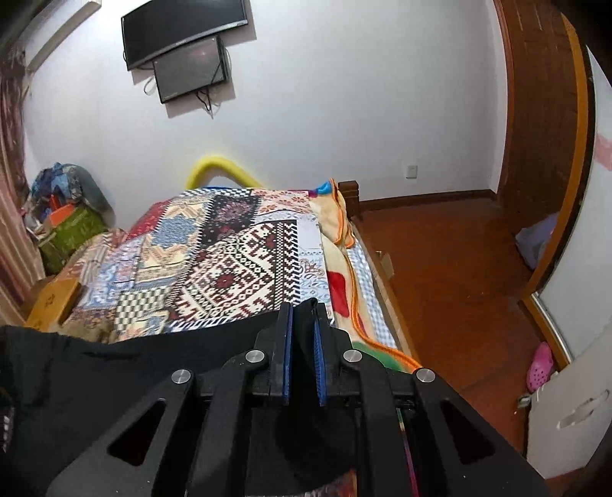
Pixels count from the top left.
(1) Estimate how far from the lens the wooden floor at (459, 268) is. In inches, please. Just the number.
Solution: 39.5
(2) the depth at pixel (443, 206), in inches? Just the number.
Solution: 57.4
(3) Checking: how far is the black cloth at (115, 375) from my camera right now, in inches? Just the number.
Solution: 6.1
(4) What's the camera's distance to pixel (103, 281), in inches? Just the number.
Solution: 20.5
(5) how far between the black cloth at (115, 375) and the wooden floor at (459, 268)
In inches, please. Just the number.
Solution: 51.4
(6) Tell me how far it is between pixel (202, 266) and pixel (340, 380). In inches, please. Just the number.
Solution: 15.9
